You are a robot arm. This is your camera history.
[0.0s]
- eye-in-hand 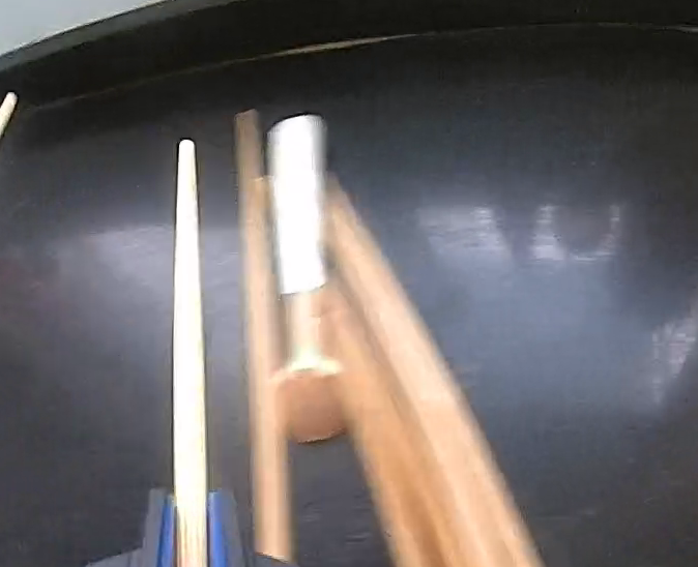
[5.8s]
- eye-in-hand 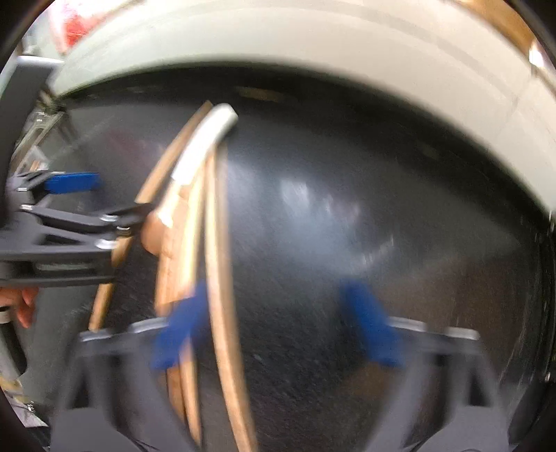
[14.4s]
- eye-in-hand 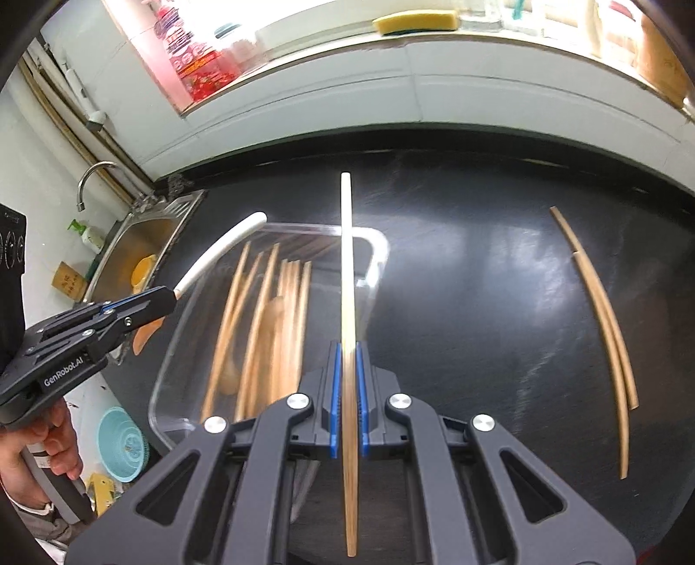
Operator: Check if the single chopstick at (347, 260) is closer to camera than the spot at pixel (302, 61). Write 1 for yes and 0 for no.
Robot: 1
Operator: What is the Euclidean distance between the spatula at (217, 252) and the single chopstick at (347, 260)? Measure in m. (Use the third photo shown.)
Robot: 0.096 m.
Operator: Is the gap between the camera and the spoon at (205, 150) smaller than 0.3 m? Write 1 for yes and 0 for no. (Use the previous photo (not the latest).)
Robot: 1
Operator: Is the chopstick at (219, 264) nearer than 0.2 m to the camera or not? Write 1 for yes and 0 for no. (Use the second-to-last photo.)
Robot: 1
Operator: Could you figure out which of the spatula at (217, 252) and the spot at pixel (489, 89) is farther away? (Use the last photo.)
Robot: The spot at pixel (489, 89).
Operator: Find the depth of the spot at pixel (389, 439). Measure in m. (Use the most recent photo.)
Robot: 0.067 m.
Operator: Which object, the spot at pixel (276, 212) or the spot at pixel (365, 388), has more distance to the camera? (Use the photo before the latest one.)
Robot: The spot at pixel (276, 212).
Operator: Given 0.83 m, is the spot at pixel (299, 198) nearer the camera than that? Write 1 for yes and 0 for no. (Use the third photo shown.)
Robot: 1
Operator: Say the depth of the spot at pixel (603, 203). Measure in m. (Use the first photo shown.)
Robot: 0.234 m.
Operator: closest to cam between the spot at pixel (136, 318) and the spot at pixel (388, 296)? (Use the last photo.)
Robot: The spot at pixel (136, 318).
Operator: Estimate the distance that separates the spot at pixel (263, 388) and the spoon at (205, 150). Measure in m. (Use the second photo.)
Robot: 0.168 m.
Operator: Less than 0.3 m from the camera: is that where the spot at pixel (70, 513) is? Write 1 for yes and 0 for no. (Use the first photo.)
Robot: 1
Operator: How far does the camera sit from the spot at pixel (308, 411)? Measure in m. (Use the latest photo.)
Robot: 0.075 m.
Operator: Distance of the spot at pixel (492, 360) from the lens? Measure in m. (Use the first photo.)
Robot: 0.214 m.
